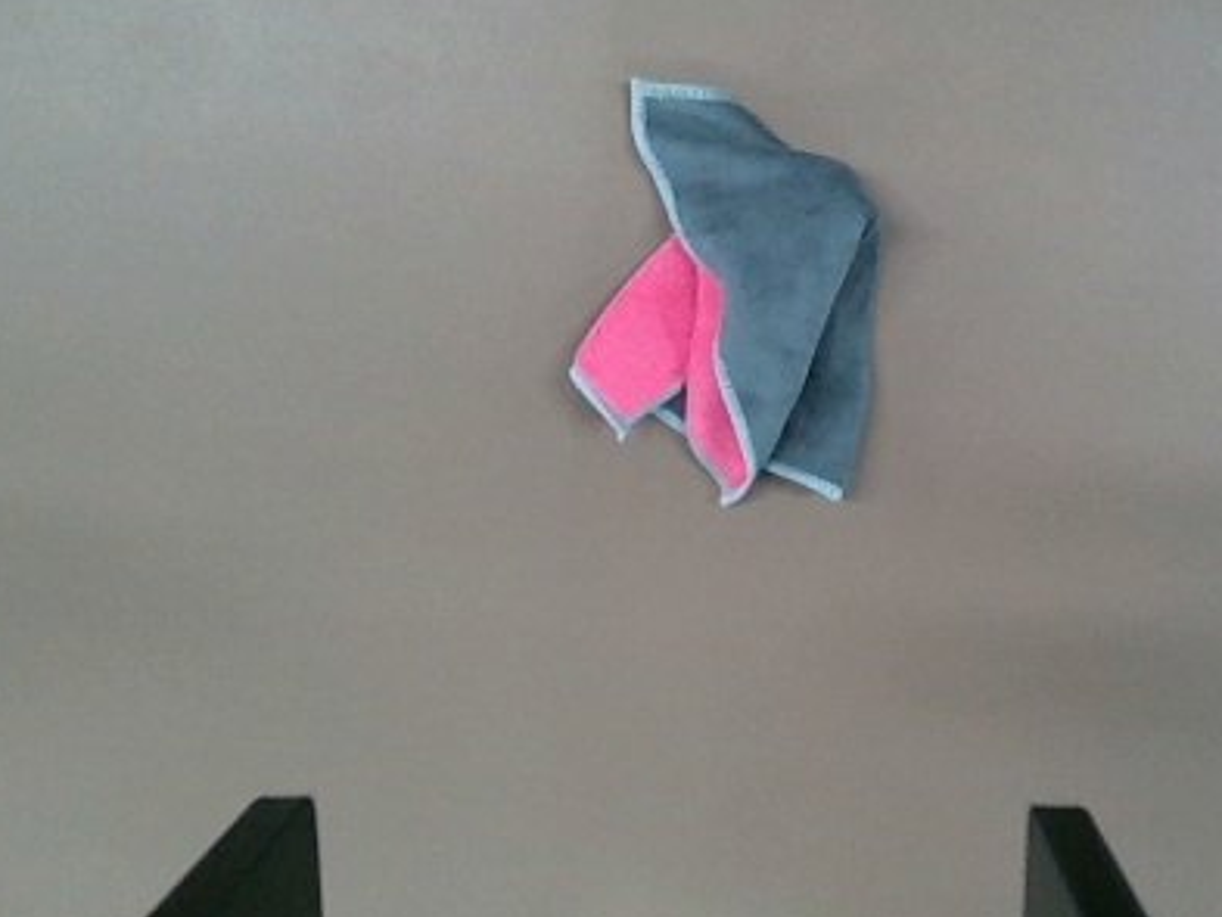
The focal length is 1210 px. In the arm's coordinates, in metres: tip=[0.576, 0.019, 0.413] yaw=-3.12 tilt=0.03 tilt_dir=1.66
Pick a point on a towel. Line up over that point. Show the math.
Towel: pixel (732, 340)
Going straight down, the gripper lands at: (729, 407)
Error right in the image ≈ 0.002 m
Error up in the image ≈ 0.030 m
Image right, in the arm's axes = (cos(yaw), sin(yaw)) = (cos(-3.12), sin(-3.12)) = (-1.000, -0.022)
Image up, in the arm's axes = (-sin(yaw), cos(yaw)) = (0.022, -1.000)
Move = error right × image right + error up × image up = 0.002 × (-1.000, -0.022) + 0.030 × (0.022, -1.000) = (-0.001, -0.030) m
New position = tip + move = (0.576, 0.019) + (-0.001, -0.030) = (0.575, -0.011) m
Distance to move = √((-0.001)² + (-0.030)²) = 0.030 m
Lined up to begin with (within 0.02 m)? 0.030 ≥ 0.02, so no
